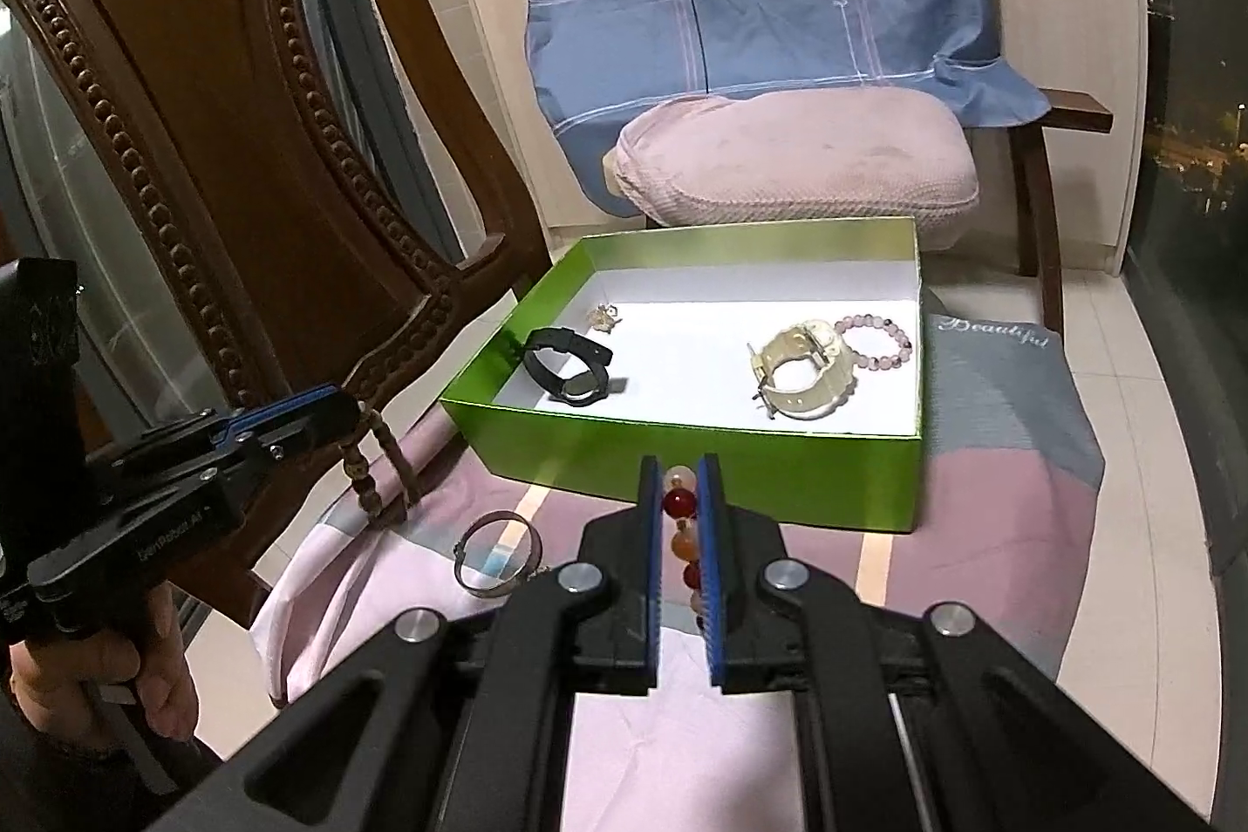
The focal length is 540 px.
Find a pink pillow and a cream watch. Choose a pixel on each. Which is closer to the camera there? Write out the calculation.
Pink pillow: at (824, 153), depth ≈ 46.7 cm
Cream watch: at (814, 341), depth ≈ 32.8 cm
Comparison: 32.8 < 46.7
Answer: cream watch
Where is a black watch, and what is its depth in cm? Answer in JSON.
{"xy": [583, 388], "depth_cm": 38.9}
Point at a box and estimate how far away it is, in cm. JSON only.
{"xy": [693, 294], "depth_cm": 44.5}
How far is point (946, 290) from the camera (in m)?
1.067
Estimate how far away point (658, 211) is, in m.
0.520
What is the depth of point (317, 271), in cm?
29.4
